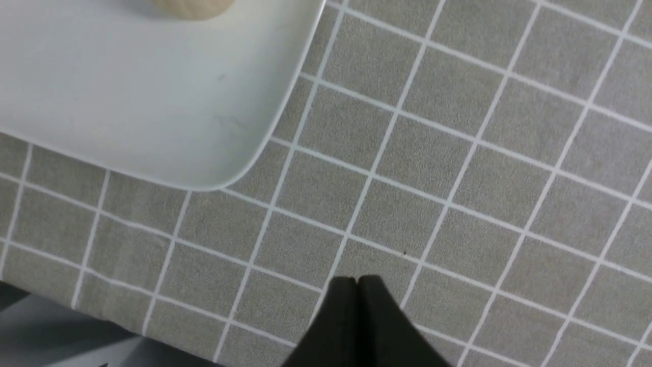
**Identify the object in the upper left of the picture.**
It is a white dish with rounded corners.

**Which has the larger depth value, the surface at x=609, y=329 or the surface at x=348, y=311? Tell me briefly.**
The surface at x=609, y=329 is the more distant one.

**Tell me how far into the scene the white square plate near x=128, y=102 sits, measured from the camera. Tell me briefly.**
I'd estimate 26.0 centimetres.

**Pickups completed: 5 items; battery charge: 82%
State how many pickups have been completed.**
5 items

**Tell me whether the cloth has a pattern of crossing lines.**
Yes, the cloth has a pattern of crossing lines.

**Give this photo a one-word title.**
Tabletop

